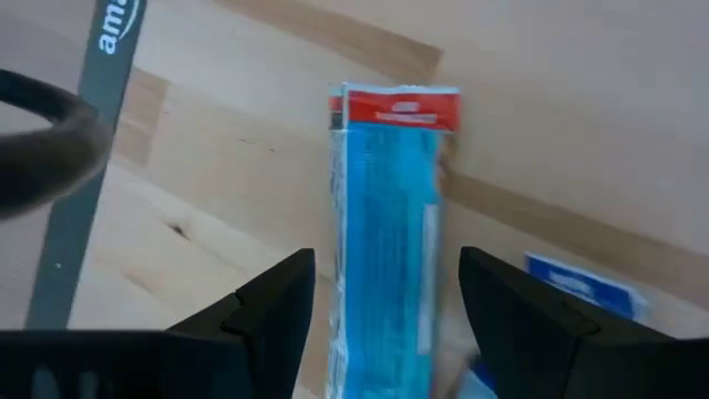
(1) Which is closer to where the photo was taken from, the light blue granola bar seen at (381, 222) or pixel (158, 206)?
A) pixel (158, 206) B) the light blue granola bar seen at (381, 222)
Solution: B) the light blue granola bar seen at (381, 222)
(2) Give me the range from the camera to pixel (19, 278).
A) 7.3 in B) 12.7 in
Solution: A) 7.3 in
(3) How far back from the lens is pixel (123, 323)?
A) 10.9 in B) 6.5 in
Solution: B) 6.5 in
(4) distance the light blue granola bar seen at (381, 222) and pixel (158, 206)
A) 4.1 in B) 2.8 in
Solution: A) 4.1 in
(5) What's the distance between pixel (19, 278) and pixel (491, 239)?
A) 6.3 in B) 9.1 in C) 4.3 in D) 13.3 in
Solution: B) 9.1 in
